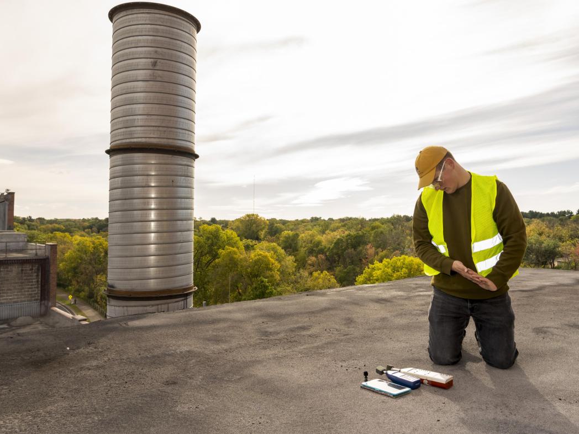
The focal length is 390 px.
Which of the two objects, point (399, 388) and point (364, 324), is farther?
point (364, 324)

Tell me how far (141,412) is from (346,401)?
1790 millimetres

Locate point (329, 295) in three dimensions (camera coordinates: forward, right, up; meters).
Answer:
(9.20, 0.93, -1.83)

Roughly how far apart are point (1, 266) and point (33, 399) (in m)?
22.9

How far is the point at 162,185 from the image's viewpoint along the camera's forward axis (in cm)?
1298

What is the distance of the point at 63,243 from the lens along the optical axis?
72312 millimetres

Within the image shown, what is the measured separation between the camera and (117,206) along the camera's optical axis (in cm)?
1327

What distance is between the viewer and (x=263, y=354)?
4938mm

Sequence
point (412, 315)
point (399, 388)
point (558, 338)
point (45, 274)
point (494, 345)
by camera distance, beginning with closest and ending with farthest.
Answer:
1. point (399, 388)
2. point (494, 345)
3. point (558, 338)
4. point (412, 315)
5. point (45, 274)

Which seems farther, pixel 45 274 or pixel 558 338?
pixel 45 274

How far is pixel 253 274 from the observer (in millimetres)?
42567

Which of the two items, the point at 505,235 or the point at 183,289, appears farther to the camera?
the point at 183,289

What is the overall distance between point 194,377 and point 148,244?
377 inches

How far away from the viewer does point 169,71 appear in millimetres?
13234

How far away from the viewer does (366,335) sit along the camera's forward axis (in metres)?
5.73

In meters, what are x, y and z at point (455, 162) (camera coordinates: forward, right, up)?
(4.27, 1.81, 0.59)

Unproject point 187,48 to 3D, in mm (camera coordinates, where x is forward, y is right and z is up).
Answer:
(13804, -3592, 5896)

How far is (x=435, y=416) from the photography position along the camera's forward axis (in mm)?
3259

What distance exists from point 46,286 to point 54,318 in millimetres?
1982

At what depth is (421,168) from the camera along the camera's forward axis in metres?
4.22

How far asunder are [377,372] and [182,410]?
1977 millimetres

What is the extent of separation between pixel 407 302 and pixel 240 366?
15.6ft

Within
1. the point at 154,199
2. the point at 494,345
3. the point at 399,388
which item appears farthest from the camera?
the point at 154,199
